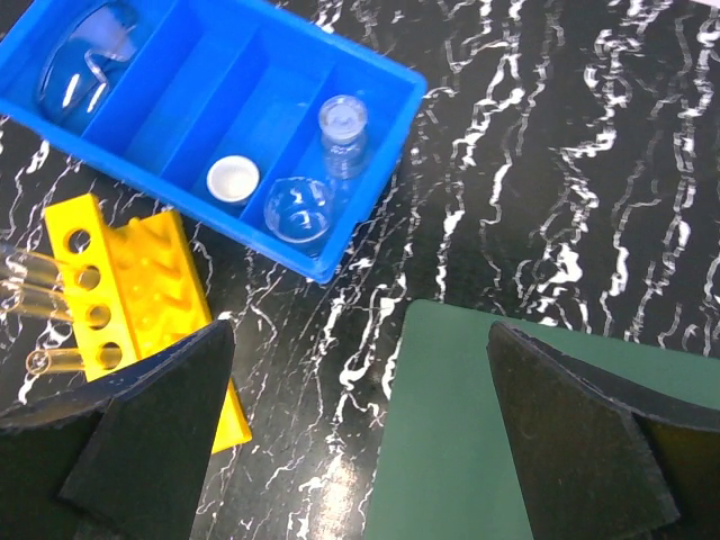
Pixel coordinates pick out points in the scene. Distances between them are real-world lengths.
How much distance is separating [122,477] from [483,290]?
391 millimetres

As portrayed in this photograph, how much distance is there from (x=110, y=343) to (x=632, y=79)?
583 mm

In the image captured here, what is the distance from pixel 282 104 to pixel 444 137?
0.572 ft

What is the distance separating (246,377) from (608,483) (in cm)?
37.7

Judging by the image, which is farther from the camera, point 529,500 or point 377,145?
point 377,145

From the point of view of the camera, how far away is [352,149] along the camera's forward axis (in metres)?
0.391

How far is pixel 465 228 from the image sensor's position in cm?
44.8

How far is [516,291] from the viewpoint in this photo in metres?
0.437

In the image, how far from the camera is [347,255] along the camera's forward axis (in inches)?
17.33

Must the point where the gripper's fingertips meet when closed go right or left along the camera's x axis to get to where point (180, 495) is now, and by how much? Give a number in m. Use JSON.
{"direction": "left", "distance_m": 0.043}

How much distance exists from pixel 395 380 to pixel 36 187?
1.349 feet

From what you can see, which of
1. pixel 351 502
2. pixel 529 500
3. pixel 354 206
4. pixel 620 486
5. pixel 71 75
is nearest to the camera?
pixel 620 486

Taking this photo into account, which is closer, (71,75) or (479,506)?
(479,506)

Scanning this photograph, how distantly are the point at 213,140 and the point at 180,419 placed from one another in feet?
1.257

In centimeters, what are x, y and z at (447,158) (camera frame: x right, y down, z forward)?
(8.7, -12.2, 46.2)

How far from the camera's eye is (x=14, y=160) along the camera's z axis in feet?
1.473

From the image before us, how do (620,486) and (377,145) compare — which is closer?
(620,486)

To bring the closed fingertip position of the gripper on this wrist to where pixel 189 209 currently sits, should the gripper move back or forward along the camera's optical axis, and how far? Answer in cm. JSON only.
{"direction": "forward", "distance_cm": 21.2}

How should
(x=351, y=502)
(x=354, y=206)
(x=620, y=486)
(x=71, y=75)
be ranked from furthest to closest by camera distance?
1. (x=71, y=75)
2. (x=351, y=502)
3. (x=354, y=206)
4. (x=620, y=486)

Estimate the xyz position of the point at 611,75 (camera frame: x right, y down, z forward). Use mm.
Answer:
(275, -222, 485)

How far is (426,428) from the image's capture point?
0.411 meters

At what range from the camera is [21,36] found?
1.260ft

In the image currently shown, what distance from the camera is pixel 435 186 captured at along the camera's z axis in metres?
0.456

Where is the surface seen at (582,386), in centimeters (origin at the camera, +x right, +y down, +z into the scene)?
(4.5, 2.3, 9.0)

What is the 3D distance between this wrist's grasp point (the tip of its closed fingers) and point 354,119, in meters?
0.263

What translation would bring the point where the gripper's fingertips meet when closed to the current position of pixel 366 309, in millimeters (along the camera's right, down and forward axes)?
(3, 15, 281)

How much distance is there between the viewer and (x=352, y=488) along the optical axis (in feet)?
1.314
